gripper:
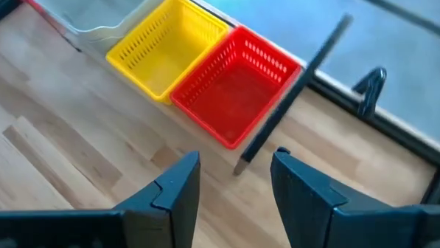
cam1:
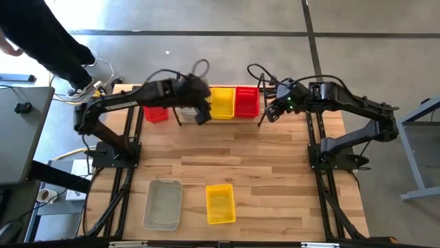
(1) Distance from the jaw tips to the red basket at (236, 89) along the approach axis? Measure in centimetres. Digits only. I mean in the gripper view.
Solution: 29.4
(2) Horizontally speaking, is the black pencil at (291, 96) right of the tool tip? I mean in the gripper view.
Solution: yes
